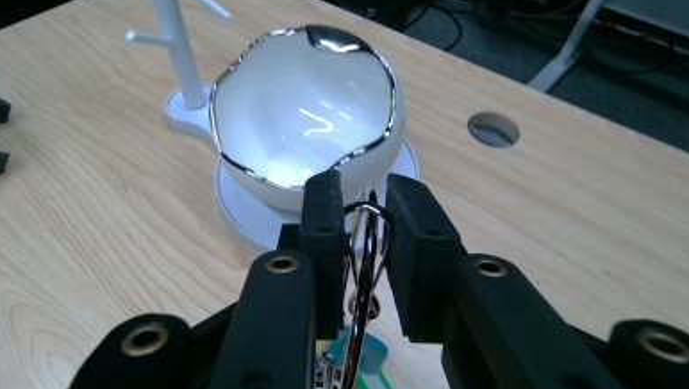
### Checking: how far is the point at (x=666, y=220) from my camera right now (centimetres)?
From the lens, the point at (x=666, y=220) is about 32.1 centimetres away.

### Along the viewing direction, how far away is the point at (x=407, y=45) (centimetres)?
The point at (x=407, y=45) lies at roughly 46.2 centimetres from the camera.

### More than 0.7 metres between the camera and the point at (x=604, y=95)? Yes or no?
yes

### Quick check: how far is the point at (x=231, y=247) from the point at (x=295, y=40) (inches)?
The distance of the point at (x=231, y=247) from the point at (x=295, y=40) is about 6.3 inches.

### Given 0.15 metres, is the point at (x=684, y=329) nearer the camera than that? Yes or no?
no

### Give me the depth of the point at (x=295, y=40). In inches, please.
The point at (x=295, y=40) lies at roughly 10.7 inches from the camera.

